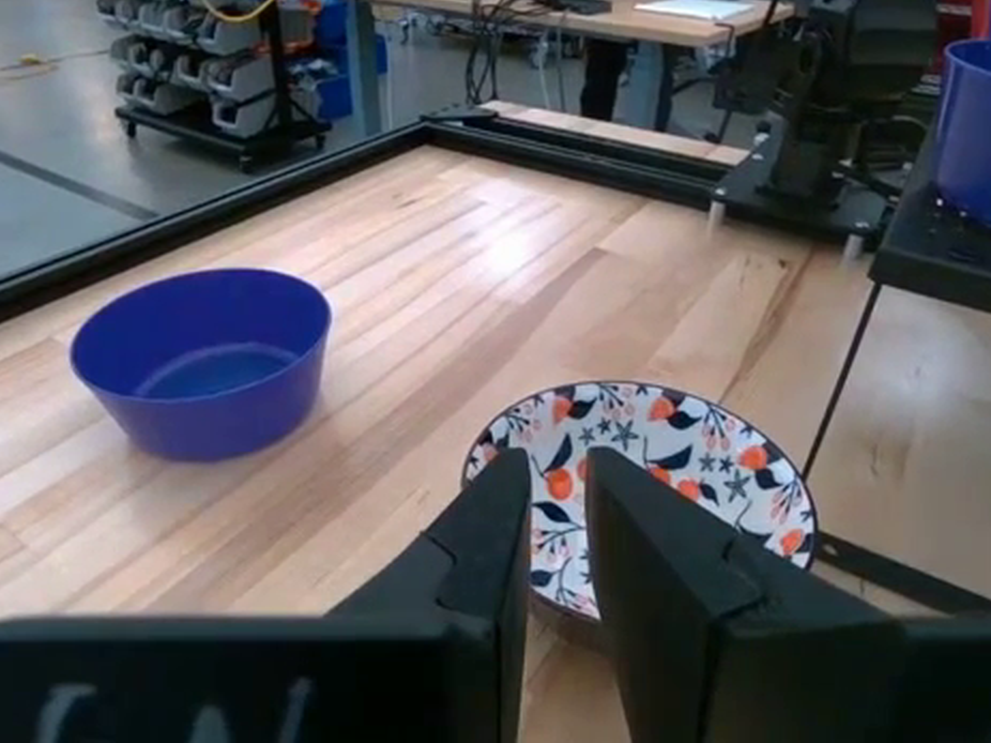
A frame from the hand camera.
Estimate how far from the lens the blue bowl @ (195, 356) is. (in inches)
15 inches
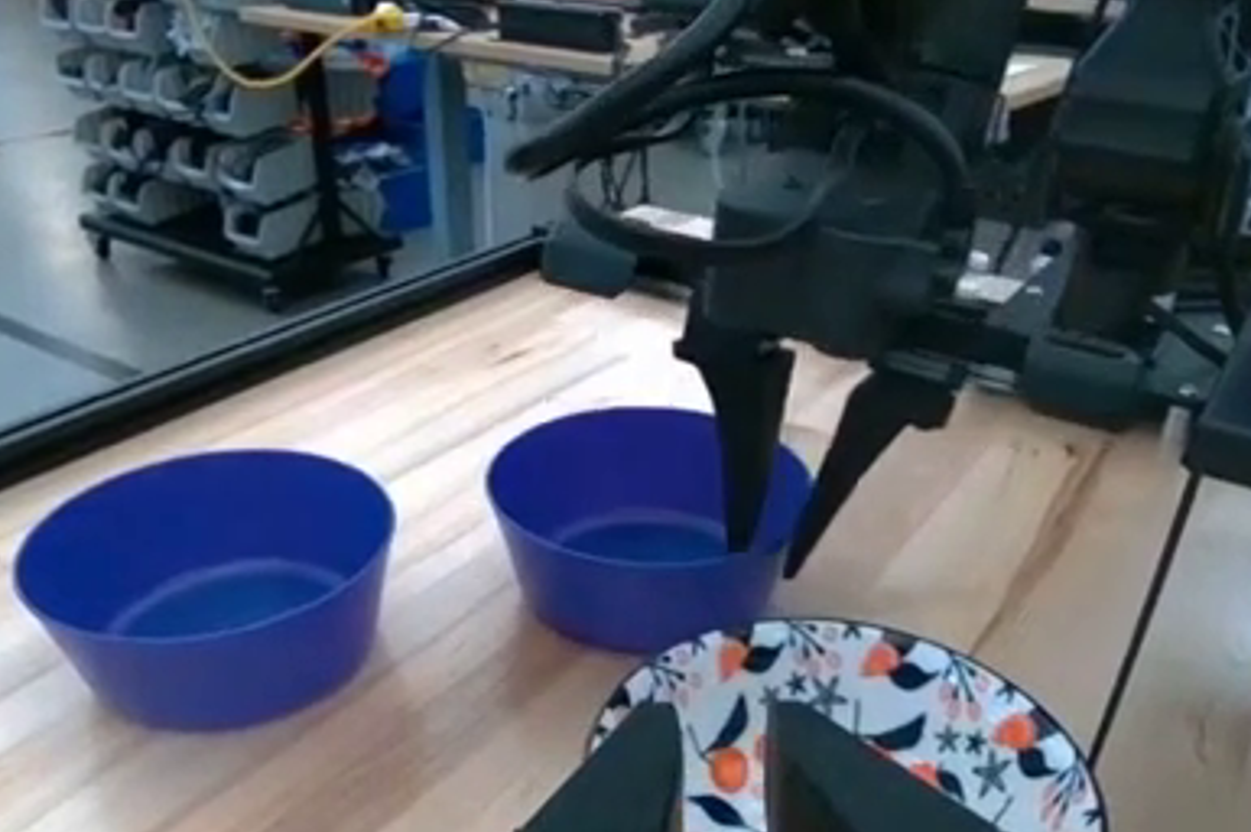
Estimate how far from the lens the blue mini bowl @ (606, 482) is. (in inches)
17 inches
